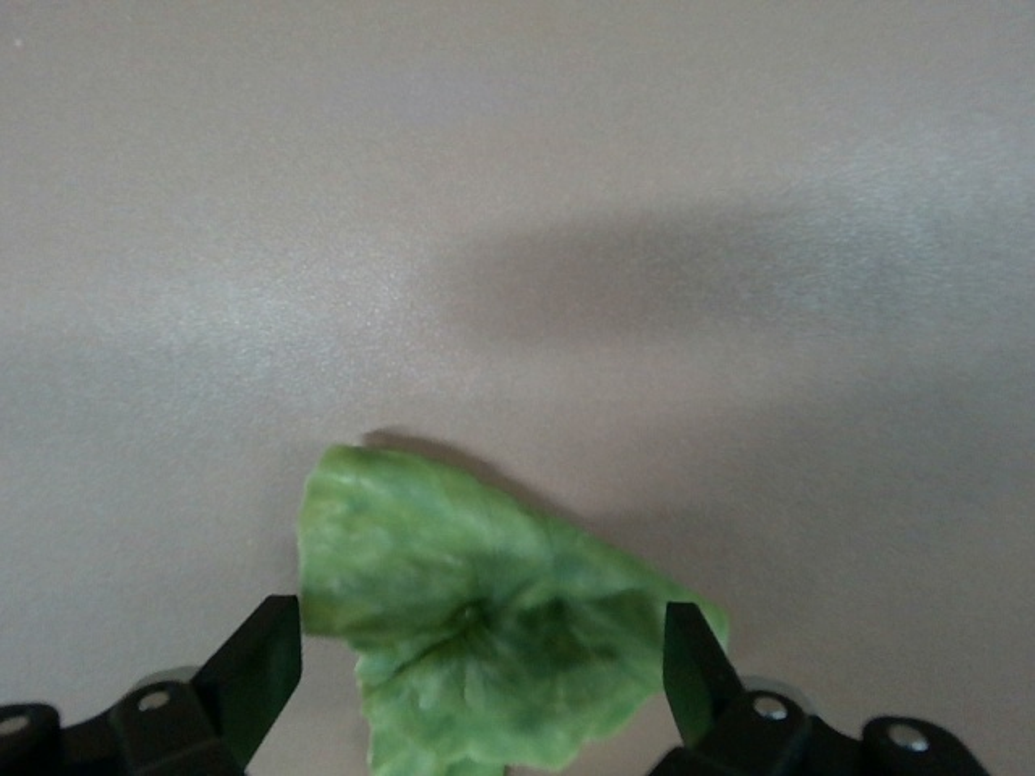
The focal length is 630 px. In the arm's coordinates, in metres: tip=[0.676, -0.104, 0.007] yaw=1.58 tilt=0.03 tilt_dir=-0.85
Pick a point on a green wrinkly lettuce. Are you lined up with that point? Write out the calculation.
Green wrinkly lettuce: at (485, 631)
Spot straight below the gripper: (483, 631)
Gap right in the image: about 0.001 m
Gap up in the image: about 0.002 m
Image right, in the arm's axes = (cos(yaw), sin(yaw)) = (cos(1.58), sin(1.58)) = (-0.009, 1.000)
Image up, in the arm's axes = (-sin(yaw), cos(yaw)) = (-1.000, -0.009)
Move = gap right * image right + gap up * image up = 0.001 * (-0.009, 1.000) + 0.002 * (-1.000, -0.009) = (-0.002, 0.001) m
Target = tip + move = (0.676, -0.104) + (-0.002, 0.001) = (0.674, -0.103) m
Length of the move = sqrt((-0.002)^2 + 0.001^2) = 0.002 m
Lined up (within 0.02 m)? 0.002 < 0.02, so yes
